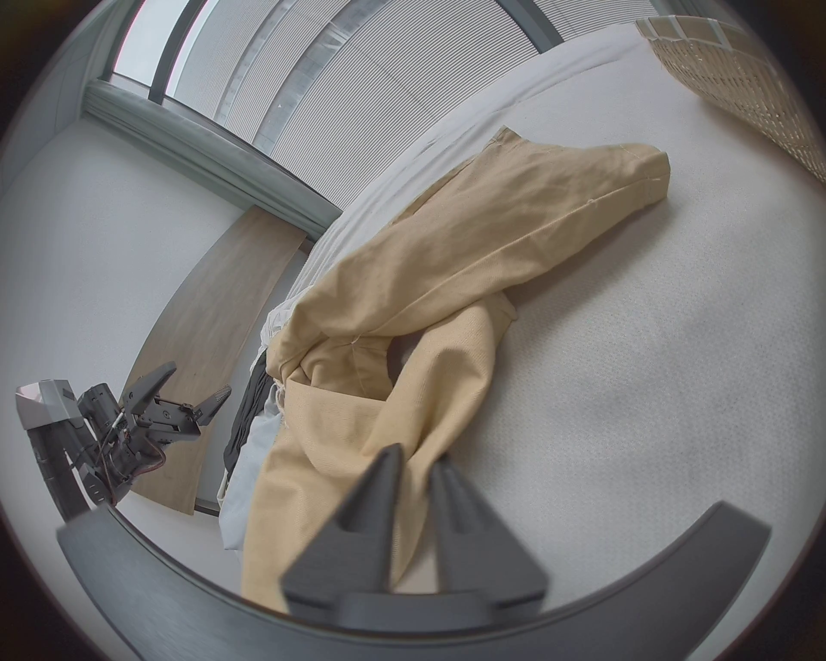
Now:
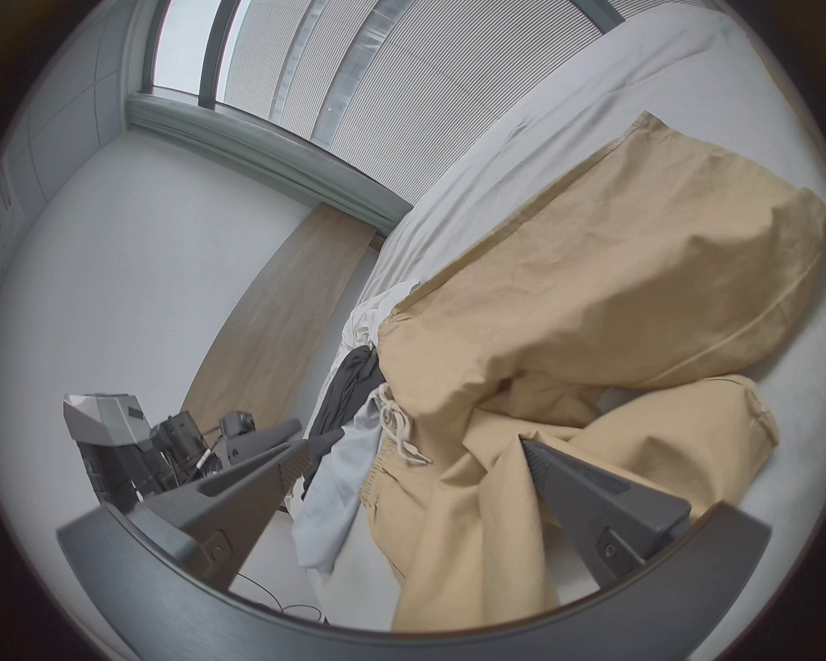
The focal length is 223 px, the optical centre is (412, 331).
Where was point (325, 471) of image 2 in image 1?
[243, 460]
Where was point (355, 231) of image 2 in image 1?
[285, 235]
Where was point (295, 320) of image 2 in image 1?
[222, 323]
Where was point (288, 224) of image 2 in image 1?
[219, 226]
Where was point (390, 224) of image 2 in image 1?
[320, 229]
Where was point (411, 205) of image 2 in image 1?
[340, 212]
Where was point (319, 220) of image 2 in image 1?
[250, 223]
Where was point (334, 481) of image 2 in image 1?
[249, 467]
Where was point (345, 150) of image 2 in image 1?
[280, 154]
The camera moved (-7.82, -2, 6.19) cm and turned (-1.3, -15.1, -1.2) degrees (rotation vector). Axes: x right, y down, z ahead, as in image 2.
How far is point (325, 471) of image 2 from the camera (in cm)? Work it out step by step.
Match in image 1: (243, 460)
Lens distortion: too large to triangulate
Estimated depth ≈ 34.1 cm
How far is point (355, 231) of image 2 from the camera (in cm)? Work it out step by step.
Match in image 1: (285, 235)
Lens distortion: too large to triangulate
Estimated depth ≈ 122.6 cm
